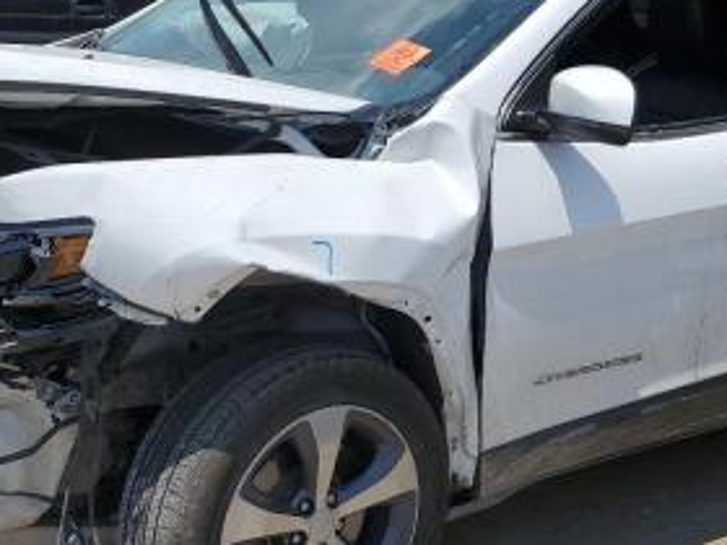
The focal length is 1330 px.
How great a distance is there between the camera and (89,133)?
3295 mm

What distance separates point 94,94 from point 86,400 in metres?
0.65

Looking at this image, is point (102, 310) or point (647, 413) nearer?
point (102, 310)

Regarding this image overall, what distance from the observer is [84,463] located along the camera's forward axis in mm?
2882

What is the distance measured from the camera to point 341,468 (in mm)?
3130

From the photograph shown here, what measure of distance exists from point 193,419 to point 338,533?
504 millimetres

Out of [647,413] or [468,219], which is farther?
[647,413]

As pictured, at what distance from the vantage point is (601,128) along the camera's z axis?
3.13 m

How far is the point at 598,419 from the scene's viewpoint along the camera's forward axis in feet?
11.5

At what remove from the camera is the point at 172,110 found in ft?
9.93

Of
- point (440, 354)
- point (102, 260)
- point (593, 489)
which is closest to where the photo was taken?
point (102, 260)

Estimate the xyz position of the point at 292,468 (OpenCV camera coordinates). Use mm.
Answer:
(-163, 448, 3023)

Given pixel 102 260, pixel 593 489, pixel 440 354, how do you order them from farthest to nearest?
pixel 593 489, pixel 440 354, pixel 102 260

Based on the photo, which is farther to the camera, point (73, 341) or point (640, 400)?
point (640, 400)

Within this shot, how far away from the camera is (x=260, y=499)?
115 inches

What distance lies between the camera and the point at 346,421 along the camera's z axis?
2.99 m

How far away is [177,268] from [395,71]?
3.41ft

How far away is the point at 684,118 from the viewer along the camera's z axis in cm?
381

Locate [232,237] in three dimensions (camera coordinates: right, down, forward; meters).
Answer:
(-0.26, -0.07, 2.67)

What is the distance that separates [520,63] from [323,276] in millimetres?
847

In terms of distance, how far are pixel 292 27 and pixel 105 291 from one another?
4.81 ft

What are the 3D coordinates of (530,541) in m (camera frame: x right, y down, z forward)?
(0.50, 0.81, 3.96)

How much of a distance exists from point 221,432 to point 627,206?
124cm
